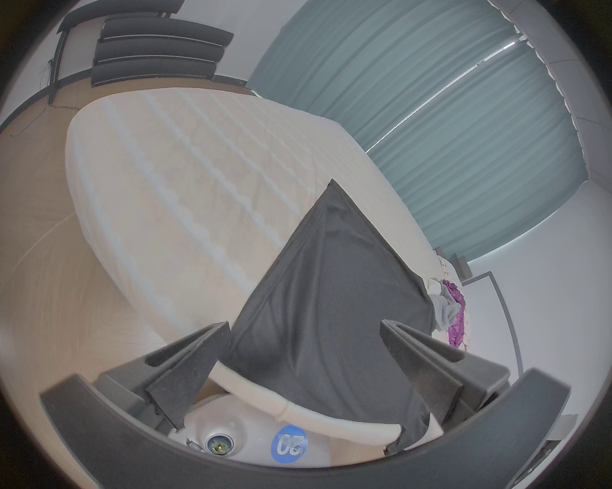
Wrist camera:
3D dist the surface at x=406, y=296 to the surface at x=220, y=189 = 50.6cm
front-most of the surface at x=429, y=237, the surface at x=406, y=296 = the surface at x=406, y=296
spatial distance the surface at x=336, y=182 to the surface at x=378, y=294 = 31.8cm
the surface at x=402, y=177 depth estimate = 138.5cm
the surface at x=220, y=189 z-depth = 20.0cm
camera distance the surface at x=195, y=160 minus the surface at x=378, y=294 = -13.3cm
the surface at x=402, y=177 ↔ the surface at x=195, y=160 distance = 169.9cm
